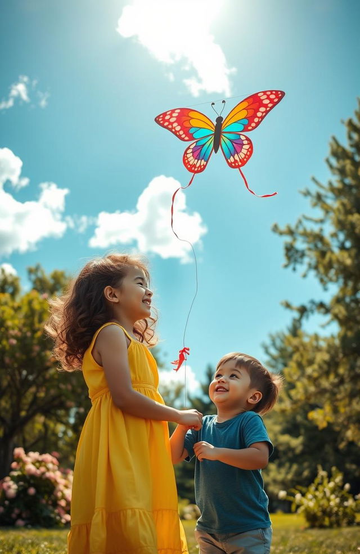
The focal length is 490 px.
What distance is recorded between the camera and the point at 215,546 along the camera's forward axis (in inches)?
94.7

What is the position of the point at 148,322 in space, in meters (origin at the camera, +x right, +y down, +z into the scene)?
(-0.19, 0.28, 3.04)

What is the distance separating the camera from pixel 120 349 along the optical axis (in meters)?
2.29

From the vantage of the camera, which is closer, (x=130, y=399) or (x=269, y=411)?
(x=130, y=399)

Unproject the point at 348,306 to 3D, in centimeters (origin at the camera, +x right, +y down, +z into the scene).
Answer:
(447, 78, 1310)

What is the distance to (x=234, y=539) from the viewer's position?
2322 mm

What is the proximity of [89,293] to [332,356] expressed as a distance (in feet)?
38.0

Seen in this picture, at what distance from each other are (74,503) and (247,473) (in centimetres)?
84

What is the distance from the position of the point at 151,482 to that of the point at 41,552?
2.53 m

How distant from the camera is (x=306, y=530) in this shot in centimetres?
929

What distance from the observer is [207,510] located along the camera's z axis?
2453mm

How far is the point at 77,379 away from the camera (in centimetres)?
1585

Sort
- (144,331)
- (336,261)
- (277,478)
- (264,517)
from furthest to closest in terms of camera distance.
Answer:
(277,478) > (336,261) > (144,331) > (264,517)

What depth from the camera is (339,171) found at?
14352mm

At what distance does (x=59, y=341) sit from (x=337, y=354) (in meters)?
11.6

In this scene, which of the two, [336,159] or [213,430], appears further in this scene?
[336,159]

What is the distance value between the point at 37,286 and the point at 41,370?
6396mm

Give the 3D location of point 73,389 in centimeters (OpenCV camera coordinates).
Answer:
(-339, 356, 1567)

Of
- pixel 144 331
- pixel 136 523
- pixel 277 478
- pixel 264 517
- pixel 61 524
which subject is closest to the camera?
pixel 136 523

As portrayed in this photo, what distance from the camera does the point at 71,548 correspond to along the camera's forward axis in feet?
7.06

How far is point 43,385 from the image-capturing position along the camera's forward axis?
1638 cm

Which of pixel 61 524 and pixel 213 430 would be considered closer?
pixel 213 430

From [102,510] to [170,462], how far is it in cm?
39
